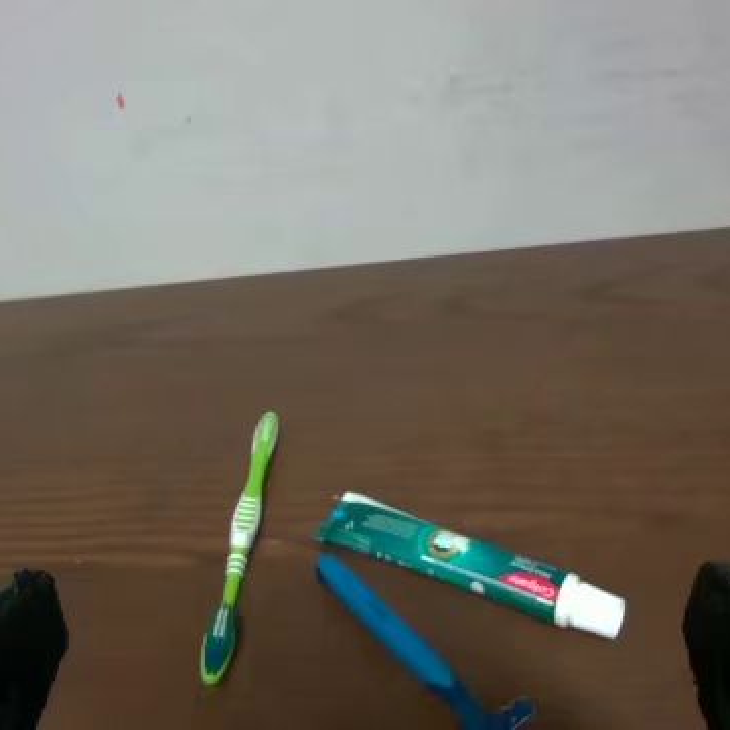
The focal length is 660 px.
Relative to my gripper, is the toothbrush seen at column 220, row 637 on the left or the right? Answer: Left.
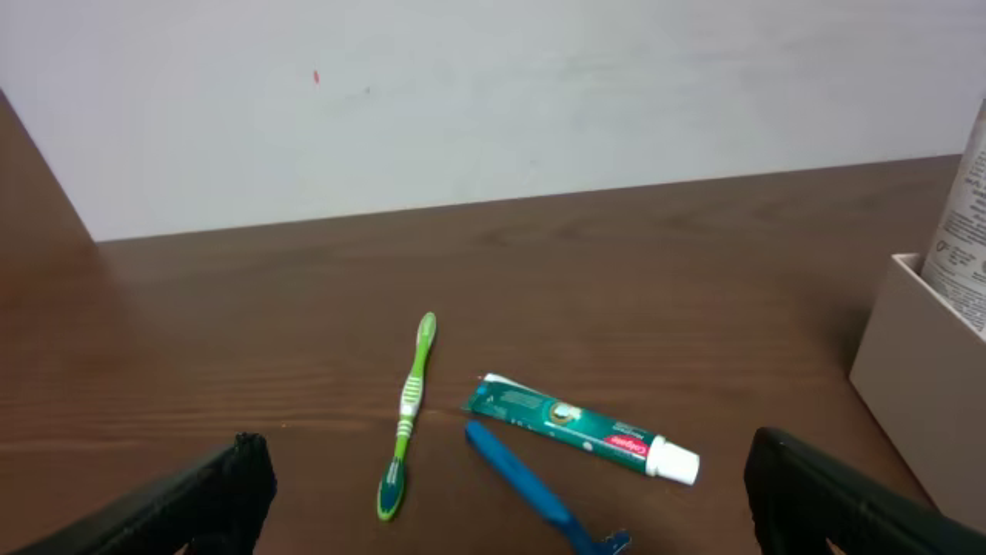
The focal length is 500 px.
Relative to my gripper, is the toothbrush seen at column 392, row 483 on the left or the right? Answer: Left.
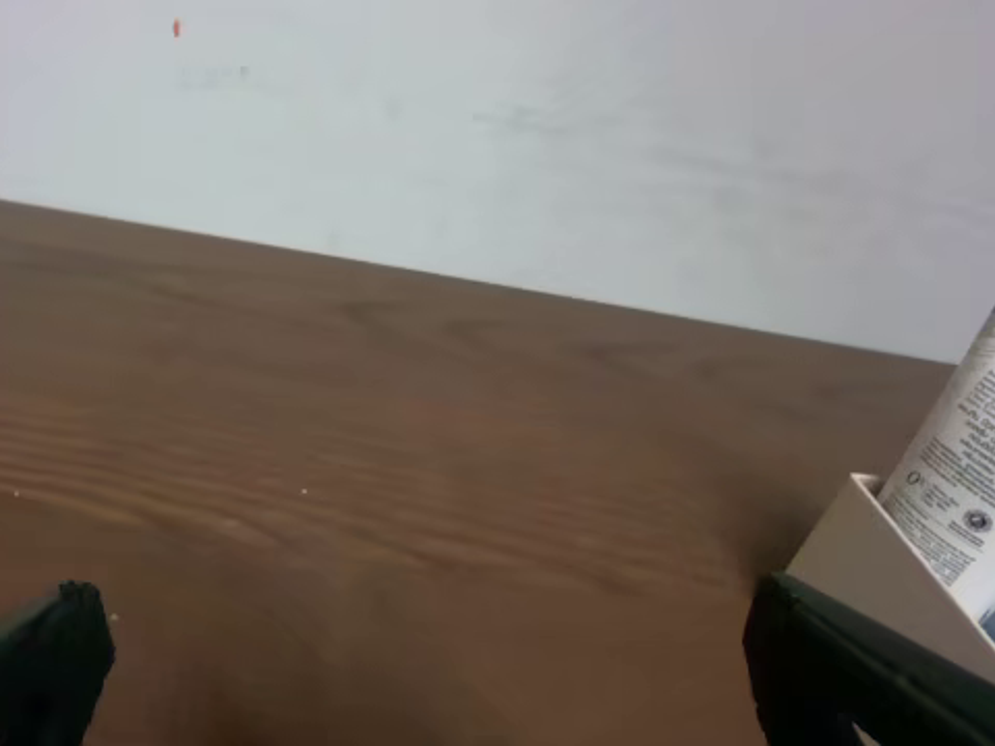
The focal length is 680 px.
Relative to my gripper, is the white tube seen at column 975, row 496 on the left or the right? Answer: Right.
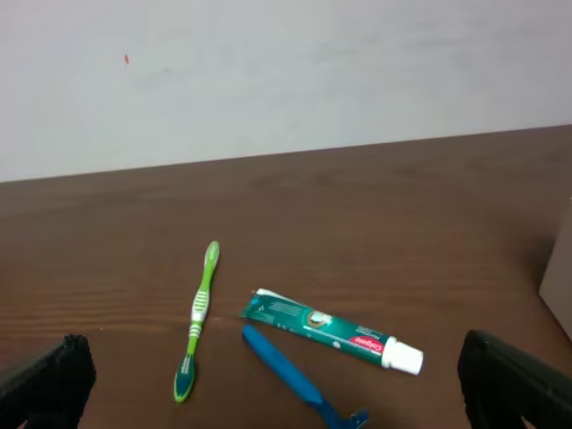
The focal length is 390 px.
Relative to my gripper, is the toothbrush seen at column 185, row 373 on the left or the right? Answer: Left.
